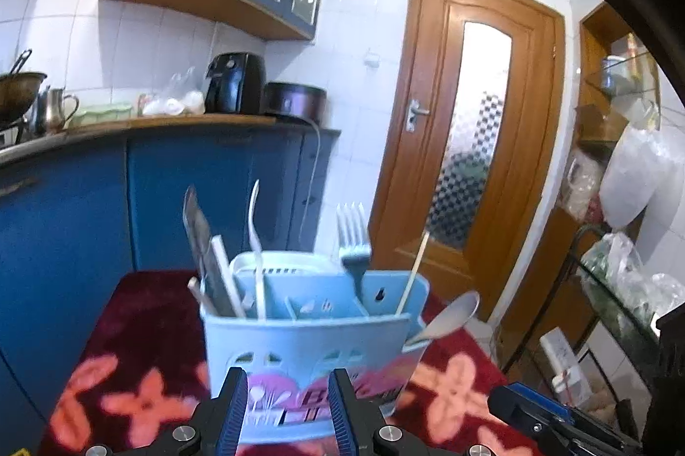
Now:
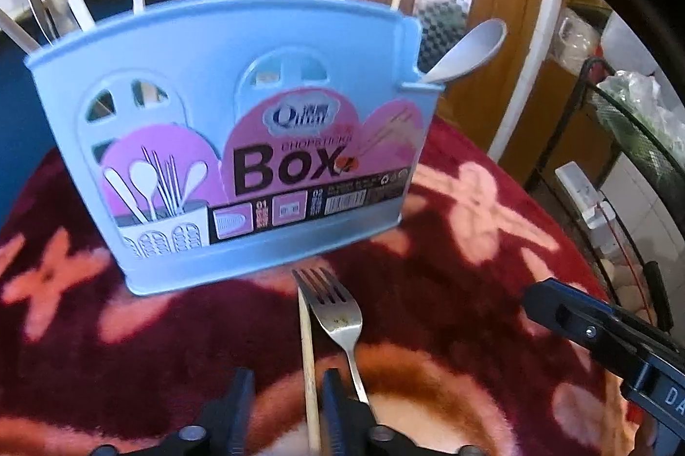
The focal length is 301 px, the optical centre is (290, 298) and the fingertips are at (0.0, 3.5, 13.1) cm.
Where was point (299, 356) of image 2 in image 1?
out of view
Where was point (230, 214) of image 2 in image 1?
[295, 413]
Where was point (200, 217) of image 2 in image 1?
[278, 413]
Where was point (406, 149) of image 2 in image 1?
[401, 378]
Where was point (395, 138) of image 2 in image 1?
[393, 376]
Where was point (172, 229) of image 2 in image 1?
[260, 416]
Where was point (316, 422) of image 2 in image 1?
out of view
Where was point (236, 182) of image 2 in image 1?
[303, 401]
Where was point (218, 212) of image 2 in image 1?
[289, 412]
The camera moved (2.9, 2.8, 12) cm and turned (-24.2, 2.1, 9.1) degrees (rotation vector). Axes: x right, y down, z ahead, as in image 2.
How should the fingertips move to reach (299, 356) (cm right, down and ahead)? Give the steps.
Match in image 1: out of view, so can't triangulate
Depth by eye ≈ 13.6 cm
Right of the camera = (x - centre x) × depth / focal length = (299 - 290) × 13.6 / 301 = 0.4 cm
Down from the camera = (y - centre y) × depth / focal length = (356 - 298) × 13.6 / 301 = 2.6 cm
Offset = (right, down, depth) - fingertips = (0.4, 2.6, 13.6) - (0.0, 3.5, 13.1) = (0.4, -0.9, 0.5) cm
Between the fingers? maybe
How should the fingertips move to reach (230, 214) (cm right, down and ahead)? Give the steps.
Match in image 1: (295, 413)
Lens distortion: too large to triangulate
Depth by eye ≈ 13.4 cm
Right of the camera ≈ -2.8 cm
Down from the camera ≈ -3.9 cm
Offset = (right, down, depth) - fingertips = (-2.8, -3.9, 13.4) - (0.0, 3.5, 13.1) = (-2.8, -7.4, 0.3) cm
Between the fingers? no
